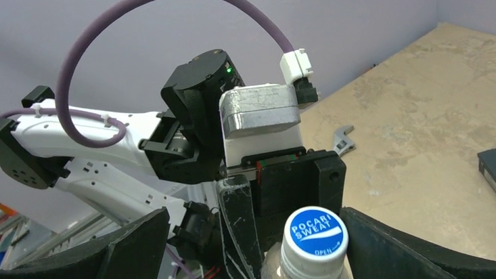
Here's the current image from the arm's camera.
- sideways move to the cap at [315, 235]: 2.7 centimetres right.
